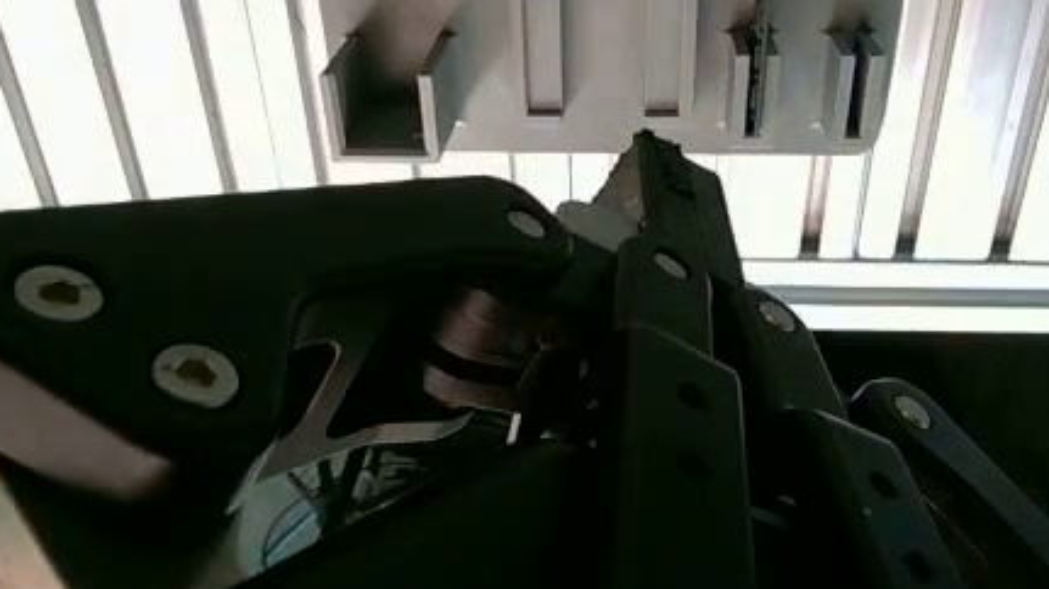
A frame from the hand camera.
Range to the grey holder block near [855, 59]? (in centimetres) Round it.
About 33 centimetres.
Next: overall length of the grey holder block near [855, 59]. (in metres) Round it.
Roughly 0.04 metres at its longest.
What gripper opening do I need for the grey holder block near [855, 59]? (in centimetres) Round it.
About 2 centimetres.
